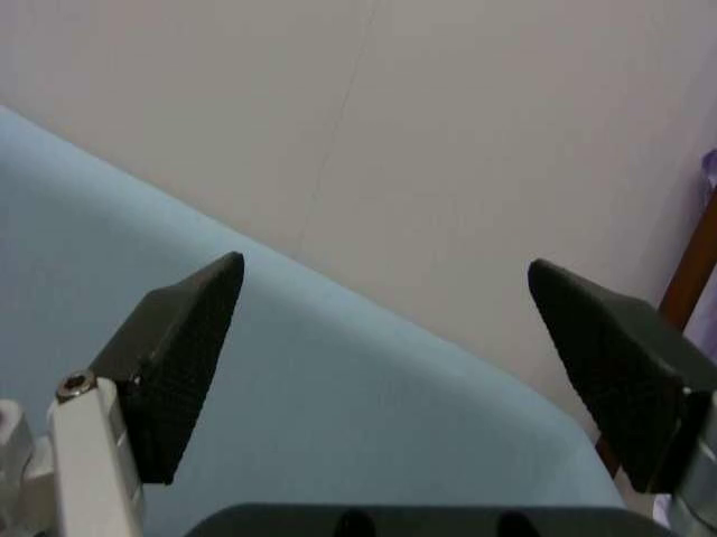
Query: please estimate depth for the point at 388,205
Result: 0.695 m
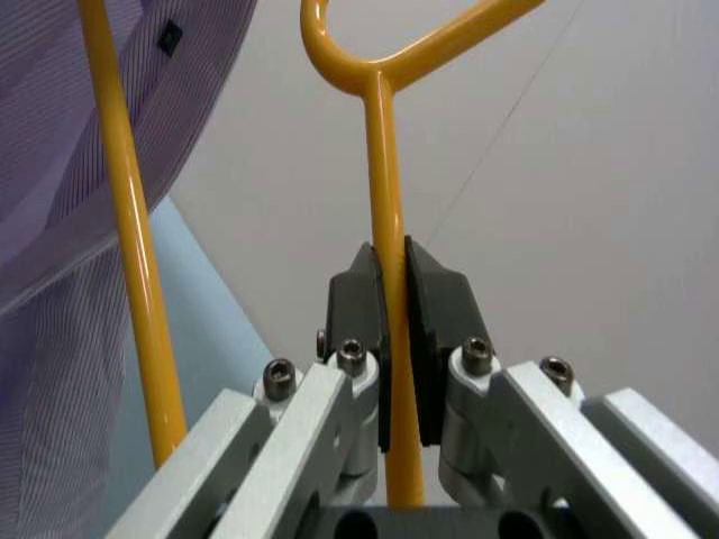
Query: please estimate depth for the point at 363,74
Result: 0.143 m
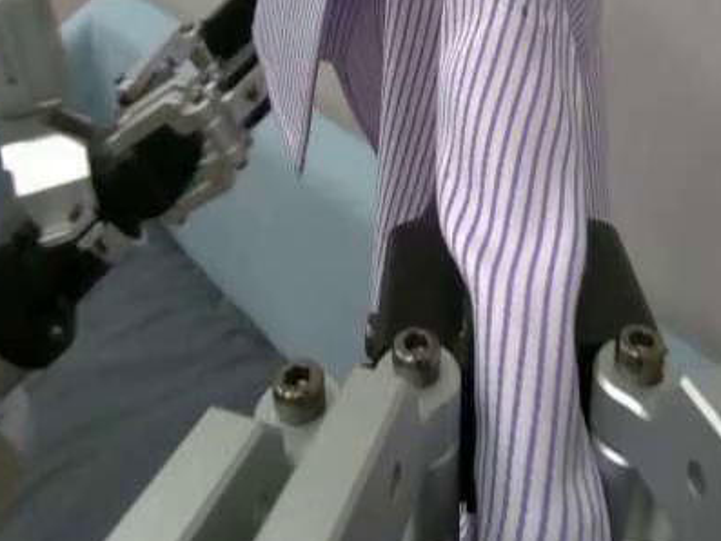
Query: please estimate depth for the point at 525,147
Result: 0.109 m
